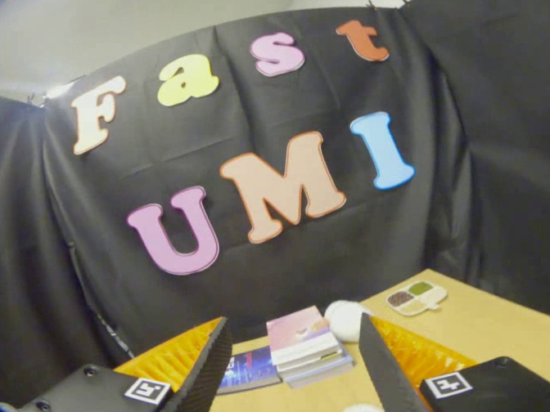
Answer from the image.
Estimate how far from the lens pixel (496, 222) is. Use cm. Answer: approx. 77.3 cm
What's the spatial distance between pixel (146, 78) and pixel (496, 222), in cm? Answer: approx. 153.1 cm
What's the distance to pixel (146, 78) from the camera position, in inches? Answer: approx. 34.9 in
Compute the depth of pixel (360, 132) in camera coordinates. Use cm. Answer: approx. 90.5 cm
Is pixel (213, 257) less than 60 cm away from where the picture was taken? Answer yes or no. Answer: no
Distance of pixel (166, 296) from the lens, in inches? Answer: approx. 35.0 in
